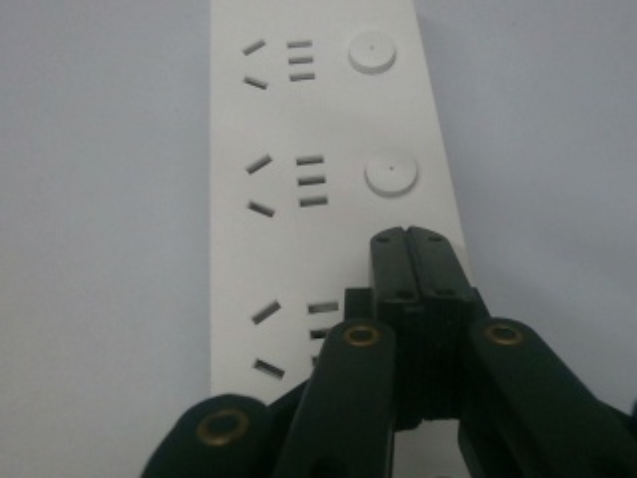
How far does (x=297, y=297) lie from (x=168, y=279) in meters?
0.057

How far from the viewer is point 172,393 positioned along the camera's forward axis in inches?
5.25

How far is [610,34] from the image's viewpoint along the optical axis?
167mm

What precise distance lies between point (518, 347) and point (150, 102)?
0.517 ft

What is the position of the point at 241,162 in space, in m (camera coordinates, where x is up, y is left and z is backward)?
(0.021, 0.021, -0.123)

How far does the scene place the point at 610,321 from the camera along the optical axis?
0.424 ft

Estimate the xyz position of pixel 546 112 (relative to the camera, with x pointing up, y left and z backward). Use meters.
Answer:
(0.048, -0.087, -0.157)

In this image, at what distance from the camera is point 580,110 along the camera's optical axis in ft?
0.512

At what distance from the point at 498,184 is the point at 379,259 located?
0.086 m

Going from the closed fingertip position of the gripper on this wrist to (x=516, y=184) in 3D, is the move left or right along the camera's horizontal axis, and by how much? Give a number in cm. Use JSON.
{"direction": "right", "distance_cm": 5.1}

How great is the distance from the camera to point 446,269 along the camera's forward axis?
7.9 centimetres

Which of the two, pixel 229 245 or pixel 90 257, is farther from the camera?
pixel 90 257

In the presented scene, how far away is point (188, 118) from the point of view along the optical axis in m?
0.166

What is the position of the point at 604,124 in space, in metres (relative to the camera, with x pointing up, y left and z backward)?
(0.043, -0.108, -0.153)

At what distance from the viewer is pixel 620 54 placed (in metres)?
0.163

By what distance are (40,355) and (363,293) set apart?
0.110m

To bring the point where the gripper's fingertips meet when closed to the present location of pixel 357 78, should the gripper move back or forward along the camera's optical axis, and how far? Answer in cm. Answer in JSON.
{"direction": "forward", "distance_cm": 1.8}

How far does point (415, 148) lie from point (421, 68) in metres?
0.028

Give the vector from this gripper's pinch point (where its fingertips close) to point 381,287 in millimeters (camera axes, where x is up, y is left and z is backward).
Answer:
(-2, 8, 35)

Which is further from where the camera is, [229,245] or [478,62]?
[478,62]

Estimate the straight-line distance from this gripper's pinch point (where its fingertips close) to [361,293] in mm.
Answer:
25

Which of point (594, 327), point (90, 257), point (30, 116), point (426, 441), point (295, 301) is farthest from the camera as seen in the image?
point (30, 116)

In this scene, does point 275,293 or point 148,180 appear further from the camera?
point 148,180

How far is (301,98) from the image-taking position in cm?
12.8

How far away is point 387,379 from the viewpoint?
61mm

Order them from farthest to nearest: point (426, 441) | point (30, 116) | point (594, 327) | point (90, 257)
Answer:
point (30, 116), point (90, 257), point (594, 327), point (426, 441)
